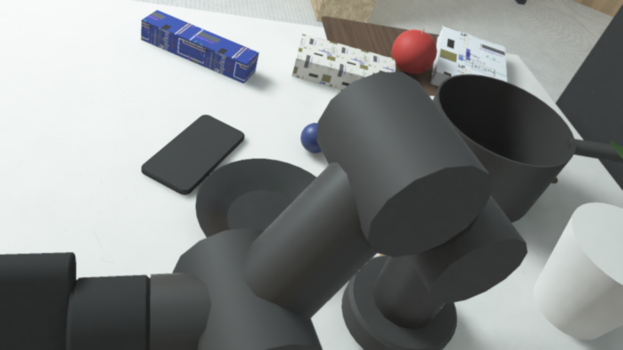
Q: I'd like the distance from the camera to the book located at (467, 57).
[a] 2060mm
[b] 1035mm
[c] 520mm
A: b
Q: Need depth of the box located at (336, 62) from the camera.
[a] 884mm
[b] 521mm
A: a
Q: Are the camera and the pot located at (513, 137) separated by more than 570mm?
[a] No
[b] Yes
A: b
